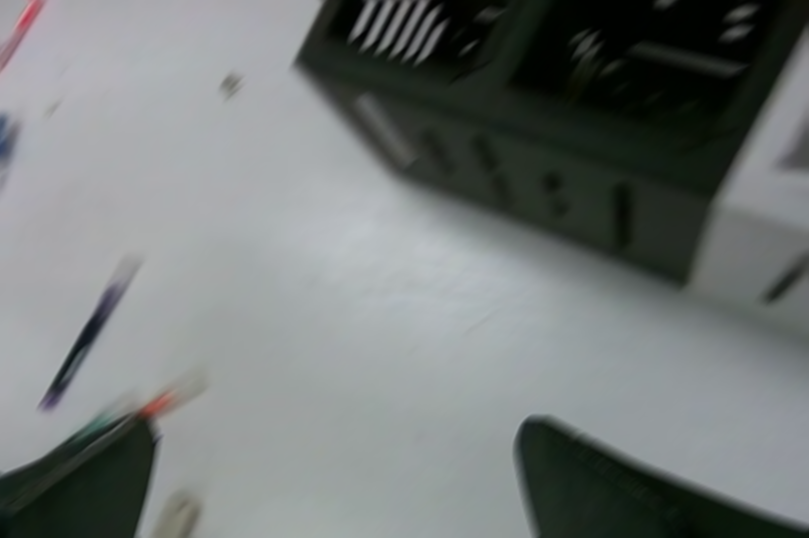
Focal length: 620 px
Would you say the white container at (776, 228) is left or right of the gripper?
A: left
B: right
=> B: right
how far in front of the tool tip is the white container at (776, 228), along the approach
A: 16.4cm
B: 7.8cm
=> B: 7.8cm
